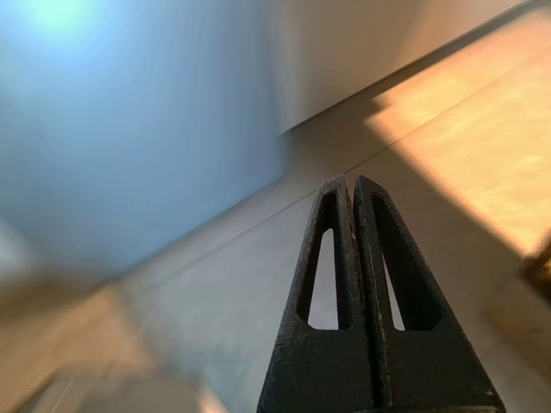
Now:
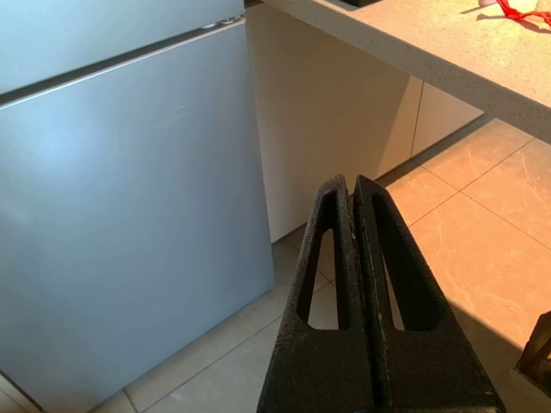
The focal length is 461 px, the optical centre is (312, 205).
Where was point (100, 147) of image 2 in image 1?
[107, 18]
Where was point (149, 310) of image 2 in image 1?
[161, 193]
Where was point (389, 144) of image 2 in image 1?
[418, 33]
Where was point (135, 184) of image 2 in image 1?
[145, 62]
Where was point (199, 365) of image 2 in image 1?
[209, 247]
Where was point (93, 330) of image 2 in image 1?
[107, 209]
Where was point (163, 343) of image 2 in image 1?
[175, 225]
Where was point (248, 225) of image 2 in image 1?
[263, 113]
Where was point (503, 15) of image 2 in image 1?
out of view
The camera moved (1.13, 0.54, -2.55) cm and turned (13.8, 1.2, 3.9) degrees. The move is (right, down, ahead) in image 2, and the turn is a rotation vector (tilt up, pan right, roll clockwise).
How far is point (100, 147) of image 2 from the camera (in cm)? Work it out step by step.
Same point in image 1: (107, 18)
Lens distortion: small
Corrected for the turn = (107, 18) rotated by (-13.8, -1.2, -3.9) degrees = (100, 150)
Shift in y = 150 − 147 = 3 px, too small to triangulate
Estimated depth ≈ 72.0 cm
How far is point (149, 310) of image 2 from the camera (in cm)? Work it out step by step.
Same point in image 1: (161, 193)
Lens distortion: small
Corrected for the turn = (161, 193) rotated by (-13.8, -1.2, -3.9) degrees = (149, 317)
Shift in y = 317 − 310 = 7 px, too small to triangulate
Estimated depth ≈ 99.5 cm
